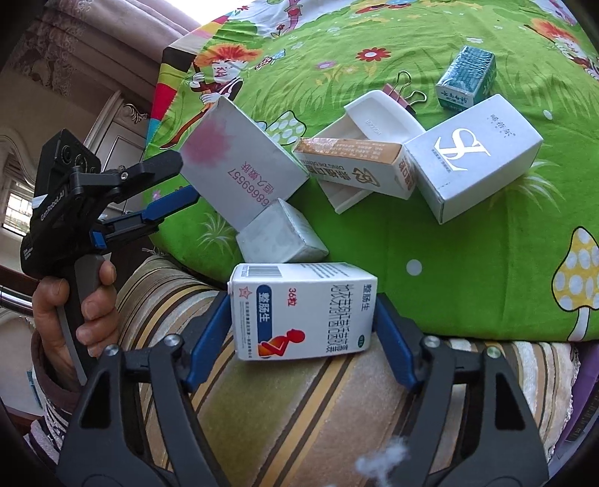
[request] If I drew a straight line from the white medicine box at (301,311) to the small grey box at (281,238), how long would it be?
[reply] 5.3 cm
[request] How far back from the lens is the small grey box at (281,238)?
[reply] 13.7 cm
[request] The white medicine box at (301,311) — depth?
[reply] 9.6 cm
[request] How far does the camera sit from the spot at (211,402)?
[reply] 9.6 cm
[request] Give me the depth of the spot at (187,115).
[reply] 31.9 cm
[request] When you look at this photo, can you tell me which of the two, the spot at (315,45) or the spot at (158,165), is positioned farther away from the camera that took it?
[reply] the spot at (315,45)
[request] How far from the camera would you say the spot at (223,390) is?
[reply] 10.1 cm
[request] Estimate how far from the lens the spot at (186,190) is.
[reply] 19.4 cm
